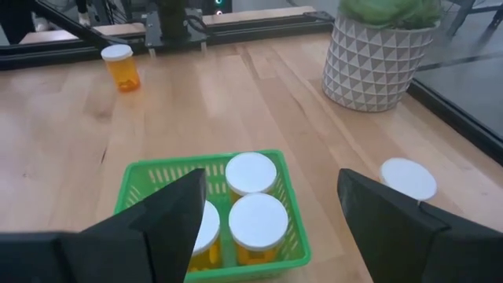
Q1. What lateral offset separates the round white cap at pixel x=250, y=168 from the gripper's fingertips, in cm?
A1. left: 1.0

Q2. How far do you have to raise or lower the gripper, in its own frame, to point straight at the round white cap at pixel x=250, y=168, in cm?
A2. down: 4.7

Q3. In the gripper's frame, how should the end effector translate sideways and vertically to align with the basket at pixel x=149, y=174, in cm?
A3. left: 10.9, then down: 6.3

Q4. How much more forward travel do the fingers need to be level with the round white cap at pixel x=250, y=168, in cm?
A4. 10.8

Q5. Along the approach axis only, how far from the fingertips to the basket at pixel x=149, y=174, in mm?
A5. 127

